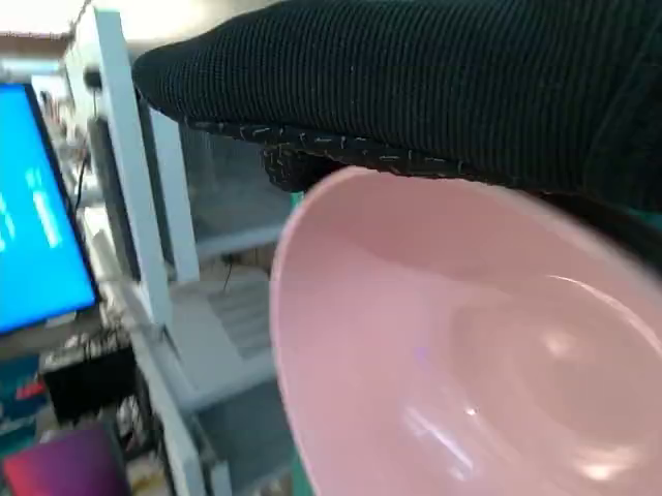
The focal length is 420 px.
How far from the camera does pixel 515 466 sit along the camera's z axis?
6.41 inches

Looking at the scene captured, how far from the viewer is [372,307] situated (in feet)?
0.54

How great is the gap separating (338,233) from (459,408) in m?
0.10

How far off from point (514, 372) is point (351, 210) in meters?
0.10

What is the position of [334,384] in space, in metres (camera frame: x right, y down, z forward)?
(0.002, 0.058, 0.174)

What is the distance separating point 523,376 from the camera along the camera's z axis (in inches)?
6.28

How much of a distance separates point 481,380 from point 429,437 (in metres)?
0.03

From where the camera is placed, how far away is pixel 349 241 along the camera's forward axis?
0.459 ft

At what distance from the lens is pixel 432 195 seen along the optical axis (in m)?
0.12

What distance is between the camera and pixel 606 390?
0.14 meters

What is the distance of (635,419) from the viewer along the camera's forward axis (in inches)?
5.11

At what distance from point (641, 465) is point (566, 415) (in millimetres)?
24

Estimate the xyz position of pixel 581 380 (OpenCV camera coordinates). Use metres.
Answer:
(0.086, 0.046, 0.142)

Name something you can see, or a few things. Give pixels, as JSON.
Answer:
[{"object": "glove", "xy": [434, 93]}]

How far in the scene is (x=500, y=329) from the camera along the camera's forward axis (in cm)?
15.9
